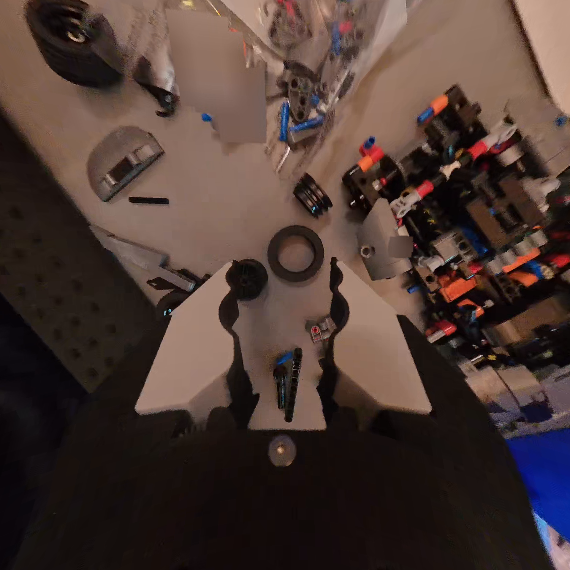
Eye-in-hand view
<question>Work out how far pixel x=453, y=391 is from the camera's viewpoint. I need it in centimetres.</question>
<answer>It's 6.5 centimetres away.</answer>
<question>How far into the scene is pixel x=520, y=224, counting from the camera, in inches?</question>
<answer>It's about 4.7 inches away.</answer>
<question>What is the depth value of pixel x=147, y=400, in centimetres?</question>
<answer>Somewhere near 6.2 centimetres.</answer>
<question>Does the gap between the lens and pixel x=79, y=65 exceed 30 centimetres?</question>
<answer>no</answer>
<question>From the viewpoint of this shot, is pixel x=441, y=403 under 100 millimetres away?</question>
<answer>yes</answer>
